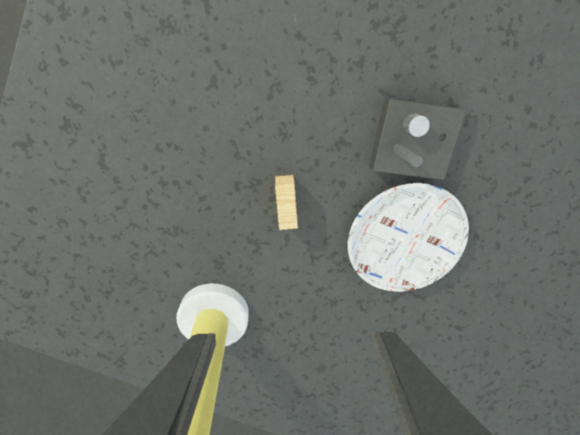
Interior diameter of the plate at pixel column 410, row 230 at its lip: 136 millimeters
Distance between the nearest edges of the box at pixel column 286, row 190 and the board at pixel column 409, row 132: 86 millimeters
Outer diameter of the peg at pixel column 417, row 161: 10 millimeters
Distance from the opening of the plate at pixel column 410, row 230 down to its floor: 12 millimeters
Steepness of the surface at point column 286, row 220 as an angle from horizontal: 0°
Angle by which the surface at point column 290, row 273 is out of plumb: 90°
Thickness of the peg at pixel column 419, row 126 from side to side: 20 millimeters
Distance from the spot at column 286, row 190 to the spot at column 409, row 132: 136 millimeters
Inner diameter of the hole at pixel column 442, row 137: 8 millimeters
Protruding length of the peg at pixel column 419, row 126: 17 millimeters
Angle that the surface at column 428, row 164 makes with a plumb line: 90°
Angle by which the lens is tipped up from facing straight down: 24°
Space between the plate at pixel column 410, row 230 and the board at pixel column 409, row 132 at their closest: 8 millimeters
